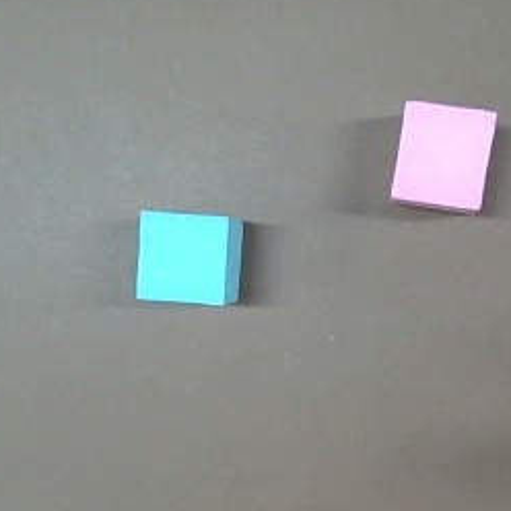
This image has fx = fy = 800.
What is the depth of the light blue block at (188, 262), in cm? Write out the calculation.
Real size ≈ 5.7 cm
Endpoints: (186, 301), (192, 214)
Size in pixels = √((192 - 186)² + (301 - 214)²) = 87 px
Distance = focal length · real size / size in pixels = 800 · 5.7 / 87 = 52.4 cm
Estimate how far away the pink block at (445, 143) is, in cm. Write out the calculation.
Real size ≈ 6.6 cm
Endpoints: (435, 206), (452, 105)
Size in pixels = √((452 - 435)² + (206 - 105)²) = 102 px
Distance = focal length · real size / size in pixels = 800 · 6.6 / 102 = 51.8 cm
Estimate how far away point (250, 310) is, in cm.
59.5
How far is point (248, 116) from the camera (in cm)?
57.5
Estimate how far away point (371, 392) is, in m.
0.602
